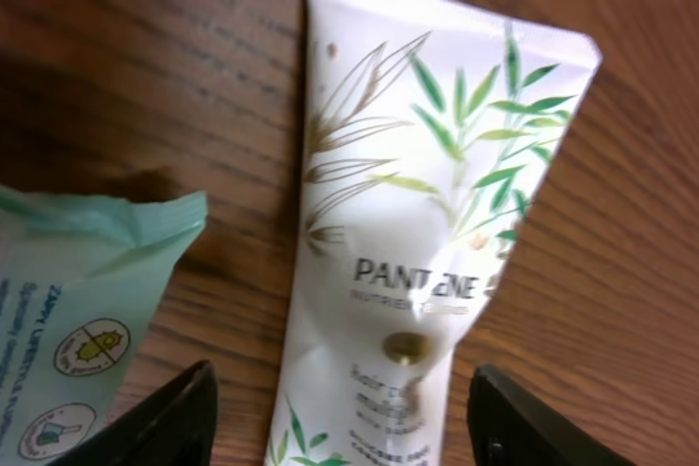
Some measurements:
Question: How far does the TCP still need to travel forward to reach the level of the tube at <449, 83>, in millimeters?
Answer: About 38 mm

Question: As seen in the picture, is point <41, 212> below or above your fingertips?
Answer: Above

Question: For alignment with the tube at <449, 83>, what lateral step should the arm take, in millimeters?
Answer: 27 mm to the right

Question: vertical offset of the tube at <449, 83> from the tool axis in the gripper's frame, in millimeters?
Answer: 61 mm up

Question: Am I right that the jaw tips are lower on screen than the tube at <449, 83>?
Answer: Yes

